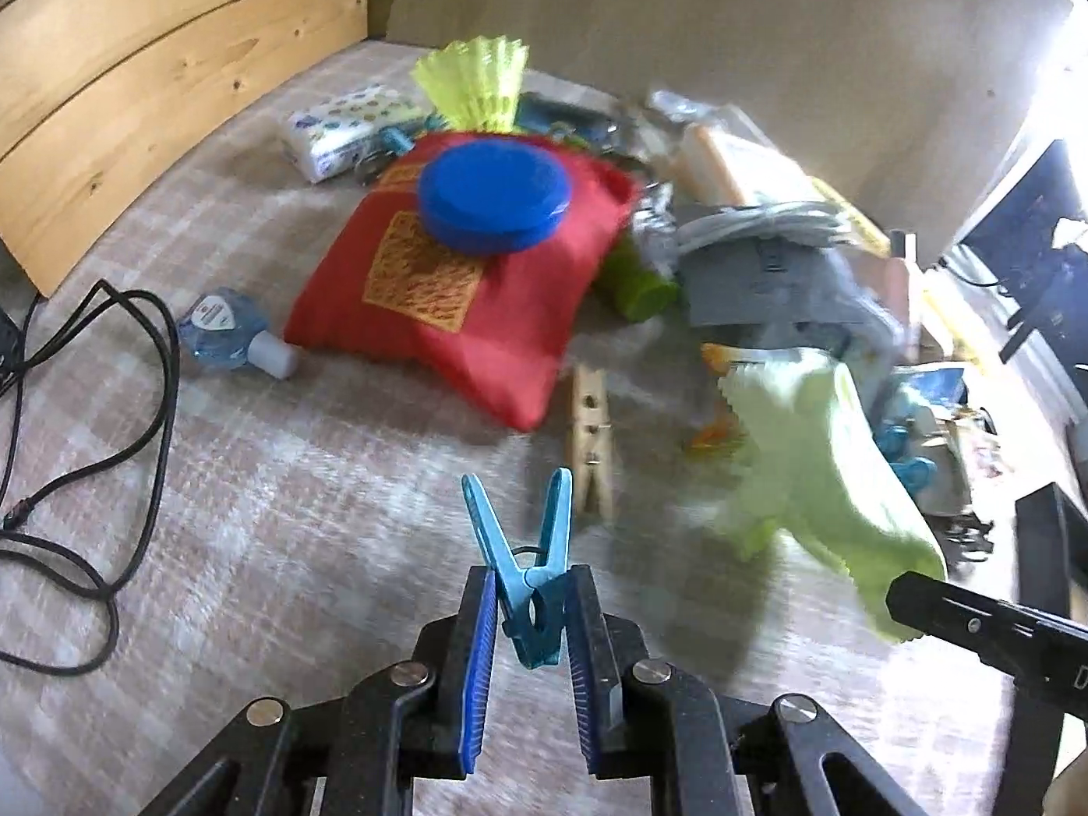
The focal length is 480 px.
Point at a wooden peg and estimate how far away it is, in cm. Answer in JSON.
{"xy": [592, 442], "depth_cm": 17.3}
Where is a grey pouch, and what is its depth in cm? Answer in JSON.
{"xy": [774, 286], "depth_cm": 16.7}
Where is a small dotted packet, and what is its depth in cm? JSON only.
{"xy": [349, 130], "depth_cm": 21.7}
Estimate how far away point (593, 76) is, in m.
0.33
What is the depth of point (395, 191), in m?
0.16
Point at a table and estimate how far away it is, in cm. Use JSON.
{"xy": [291, 520], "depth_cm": 14.8}
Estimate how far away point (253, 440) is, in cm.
15.7
